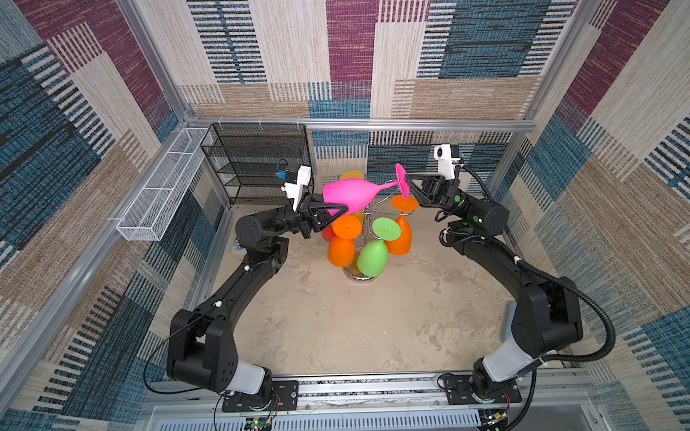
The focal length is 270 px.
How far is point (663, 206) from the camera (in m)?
0.57
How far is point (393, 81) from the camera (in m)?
0.88
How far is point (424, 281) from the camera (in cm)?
97.3
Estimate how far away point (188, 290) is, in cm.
96.0
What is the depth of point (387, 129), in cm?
102.8
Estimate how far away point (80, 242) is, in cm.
57.8
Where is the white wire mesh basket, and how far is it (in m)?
(147, 218), 0.713 m
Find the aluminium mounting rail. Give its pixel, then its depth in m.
(329, 402), 0.741 m
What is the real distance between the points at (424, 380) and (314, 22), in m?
1.05
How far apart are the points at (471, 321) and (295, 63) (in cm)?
97.8
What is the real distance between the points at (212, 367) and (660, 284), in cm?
89.6
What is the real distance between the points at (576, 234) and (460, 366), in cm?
51.5
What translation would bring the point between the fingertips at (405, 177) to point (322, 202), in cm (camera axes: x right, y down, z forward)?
-18.0, 5.5, -0.8
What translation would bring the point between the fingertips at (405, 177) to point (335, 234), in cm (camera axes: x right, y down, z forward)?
-15.5, 12.7, 8.9
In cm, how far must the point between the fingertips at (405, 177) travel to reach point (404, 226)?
23.3
